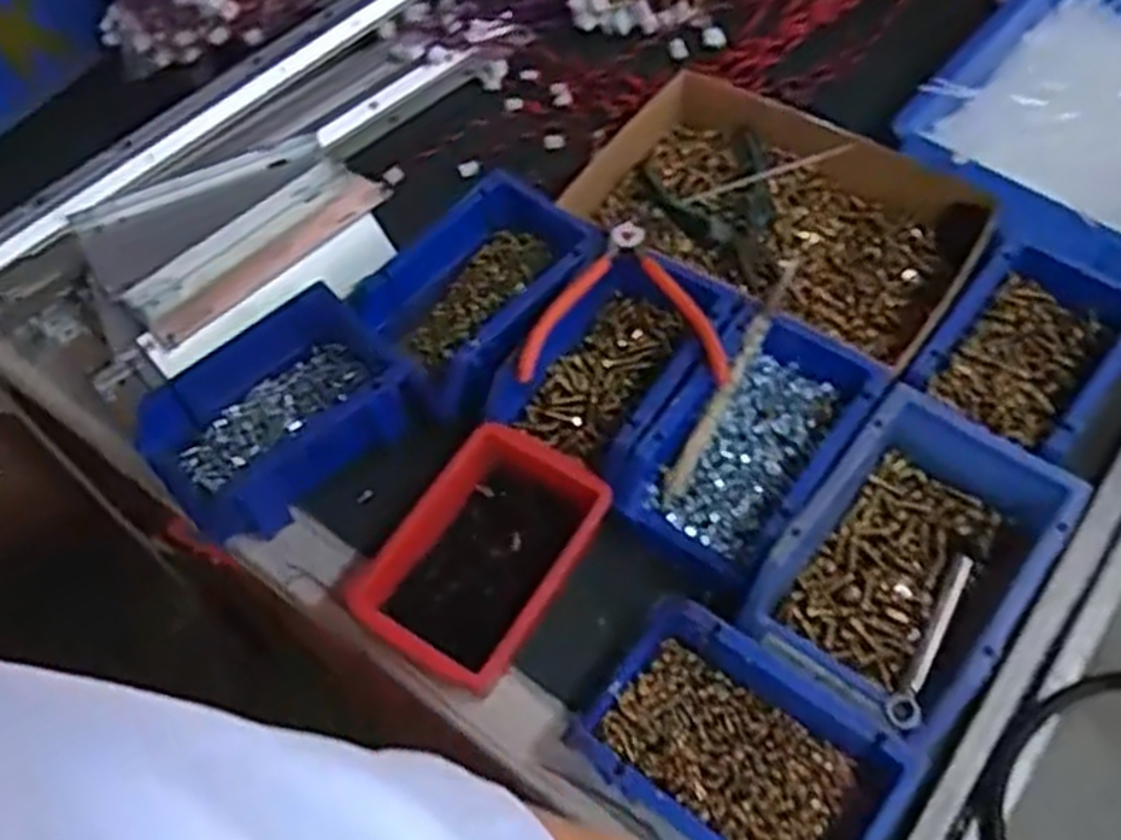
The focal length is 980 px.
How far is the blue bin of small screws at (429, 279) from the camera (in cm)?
69.1
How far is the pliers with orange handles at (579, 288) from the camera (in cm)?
63.6
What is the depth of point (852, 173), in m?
0.69
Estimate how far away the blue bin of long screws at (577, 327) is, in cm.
64.3
